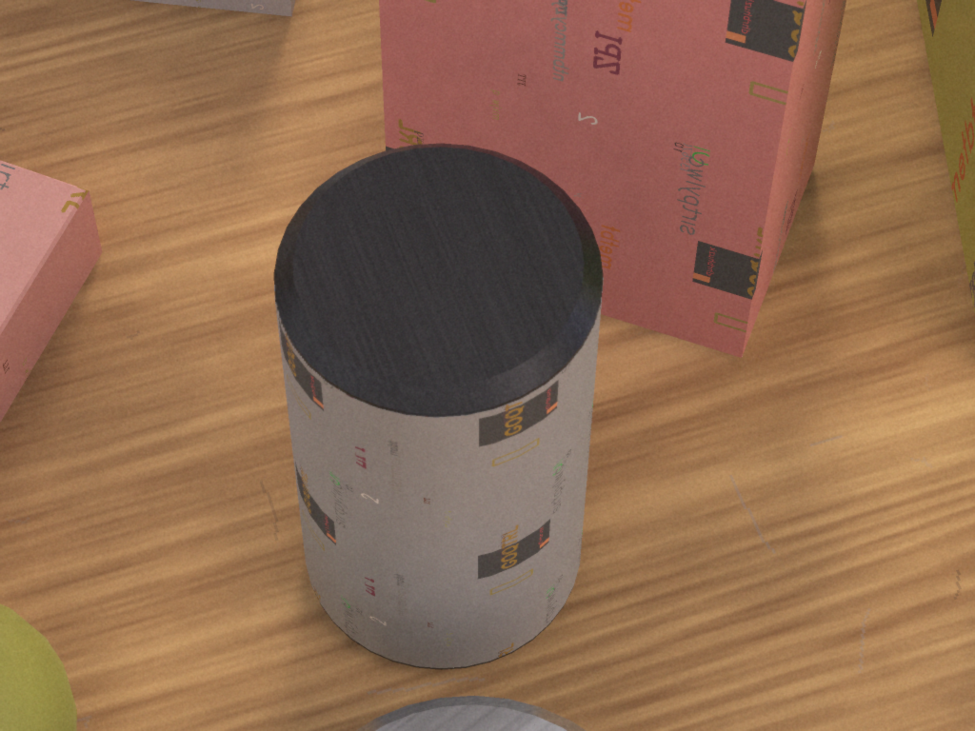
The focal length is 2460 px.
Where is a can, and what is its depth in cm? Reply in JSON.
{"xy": [440, 398], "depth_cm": 47.5}
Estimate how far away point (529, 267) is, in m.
0.489
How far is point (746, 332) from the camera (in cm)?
61.3
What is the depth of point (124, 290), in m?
0.633
